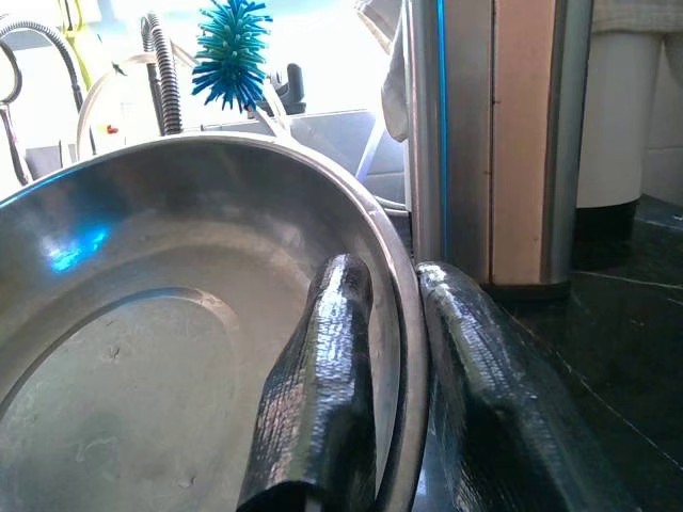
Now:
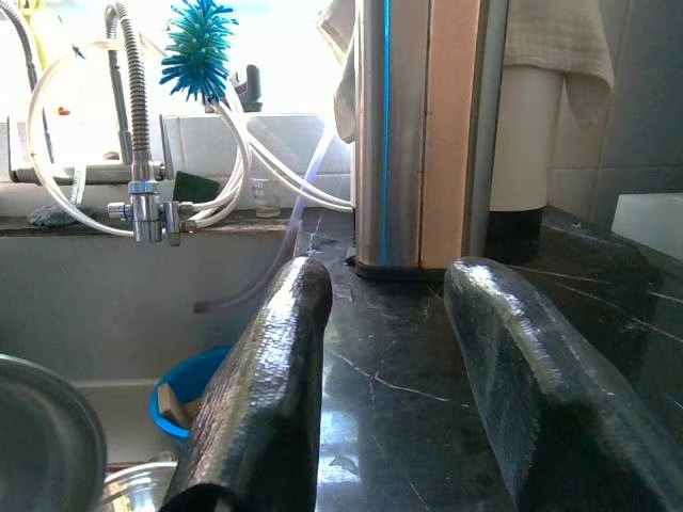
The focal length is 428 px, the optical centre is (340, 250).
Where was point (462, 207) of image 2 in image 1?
[542, 211]
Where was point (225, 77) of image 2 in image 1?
[261, 80]
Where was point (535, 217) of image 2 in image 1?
[627, 211]
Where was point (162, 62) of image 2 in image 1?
[194, 71]
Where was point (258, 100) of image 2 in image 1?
[302, 101]
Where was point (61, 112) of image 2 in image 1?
[109, 130]
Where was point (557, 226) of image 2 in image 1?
[654, 220]
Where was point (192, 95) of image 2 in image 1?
[227, 103]
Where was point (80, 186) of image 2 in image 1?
hidden
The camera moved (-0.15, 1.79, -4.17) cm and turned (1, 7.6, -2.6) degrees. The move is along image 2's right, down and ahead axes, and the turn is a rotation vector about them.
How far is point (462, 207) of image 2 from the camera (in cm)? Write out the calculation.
Match in image 1: (542, 211)
Lens distortion: small
Corrected for the turn = (542, 211) rotated by (-1, -7.6, 2.6) degrees = (477, 228)
Parallax in y = 228 - 207 = 21 px
Pixels from centre = 228 - 250 = -22 px
Depth = (focal length * move down - pixels from centre * move ahead) / parallax = (428 * 1.79 - (-22) * (-4.17)) / 21 = (766.12 - 91.74) / 21 = 674.38 / 21 = 32.1 cm
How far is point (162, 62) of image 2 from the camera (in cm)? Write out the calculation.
Match in image 1: (194, 71)
Lens distortion: small
Corrected for the turn = (194, 71) rotated by (-1, -7.6, 2.6) degrees = (137, 62)
Parallax in x = 137 - 162 = -25 px
Pixels from centre = 137 - 340 = -203 px
Depth = (focal length * move right - pixels from centre * move ahead) / parallax = (428 * (-0.15) - (-203) * (-4.17)) / (-25) = (-64.2 - 846.51) / (-25) = -910.71 / (-25) = 36.4 cm
